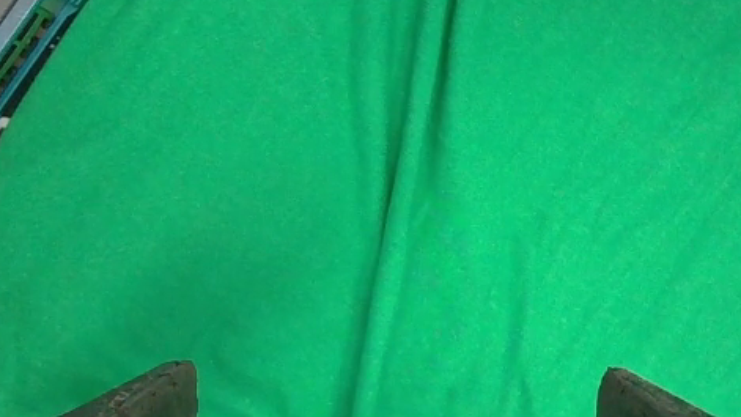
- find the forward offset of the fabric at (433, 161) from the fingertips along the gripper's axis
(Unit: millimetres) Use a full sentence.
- The forward offset of the fabric at (433, 161) from the gripper's fingertips along the gripper's axis is 154 millimetres.
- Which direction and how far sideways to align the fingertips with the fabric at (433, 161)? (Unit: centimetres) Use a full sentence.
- The left-right offset of the fabric at (433, 161) with respect to the end effector is 1.5 centimetres to the right.
